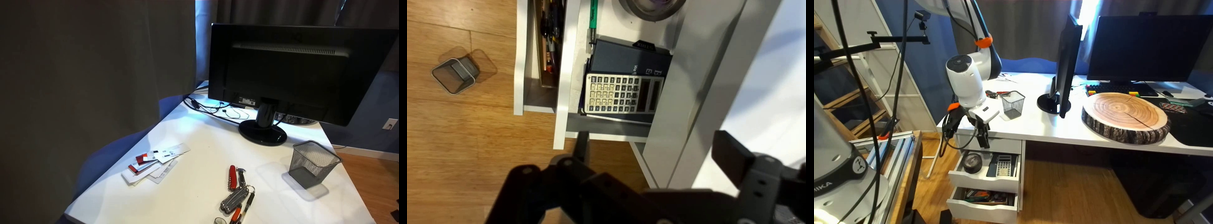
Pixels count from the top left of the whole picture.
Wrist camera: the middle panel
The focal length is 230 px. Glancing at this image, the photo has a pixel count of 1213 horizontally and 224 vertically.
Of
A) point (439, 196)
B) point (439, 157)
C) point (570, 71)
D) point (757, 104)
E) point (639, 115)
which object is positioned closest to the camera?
point (757, 104)

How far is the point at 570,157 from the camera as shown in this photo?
0.393ft

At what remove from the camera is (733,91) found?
184 millimetres

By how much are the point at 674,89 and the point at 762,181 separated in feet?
0.722

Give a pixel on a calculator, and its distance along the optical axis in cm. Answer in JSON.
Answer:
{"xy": [610, 93], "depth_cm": 38.5}

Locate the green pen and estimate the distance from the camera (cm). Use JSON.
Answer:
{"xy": [593, 15], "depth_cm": 35.6}

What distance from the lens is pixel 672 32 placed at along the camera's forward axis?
393mm

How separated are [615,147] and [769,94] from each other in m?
0.922

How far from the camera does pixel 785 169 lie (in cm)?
11.3

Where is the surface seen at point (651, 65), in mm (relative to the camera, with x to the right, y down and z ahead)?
(75, -81, 390)

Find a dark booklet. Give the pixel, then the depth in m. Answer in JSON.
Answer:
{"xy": [619, 55], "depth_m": 0.373}

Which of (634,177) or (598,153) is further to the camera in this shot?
(634,177)

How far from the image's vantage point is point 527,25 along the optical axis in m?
0.390

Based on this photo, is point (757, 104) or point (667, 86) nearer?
point (757, 104)

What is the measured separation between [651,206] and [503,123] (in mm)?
968

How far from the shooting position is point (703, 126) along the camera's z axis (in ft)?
0.715

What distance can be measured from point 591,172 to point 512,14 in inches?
32.28

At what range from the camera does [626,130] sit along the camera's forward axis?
16.75 inches

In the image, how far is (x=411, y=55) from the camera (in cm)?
77.3

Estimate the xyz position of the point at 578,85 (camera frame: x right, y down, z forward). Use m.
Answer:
(-0.052, -0.049, 0.409)
